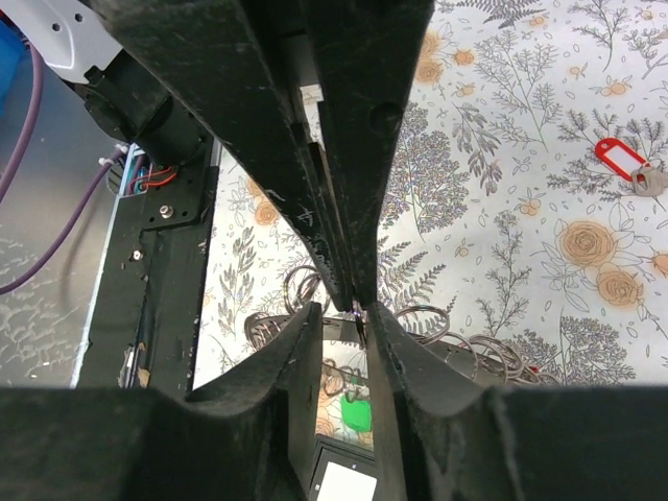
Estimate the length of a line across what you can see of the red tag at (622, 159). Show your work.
True size ≈ 3.7 cm
Endpoints: (599, 141), (635, 170)
Size in the image = sqrt((635 - 599)^2 + (170 - 141)^2) = 46 px
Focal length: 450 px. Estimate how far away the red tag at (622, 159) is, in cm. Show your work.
Depth = focal length * true size / size in the image = 450 * 3.7 / 46 = 36.2 cm
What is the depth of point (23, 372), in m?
0.446
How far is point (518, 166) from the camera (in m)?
0.393
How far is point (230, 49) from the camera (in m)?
0.077
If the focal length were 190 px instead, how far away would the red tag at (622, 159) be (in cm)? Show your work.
Depth = focal length * true size / size in the image = 190 * 3.7 / 46 = 15.3 cm
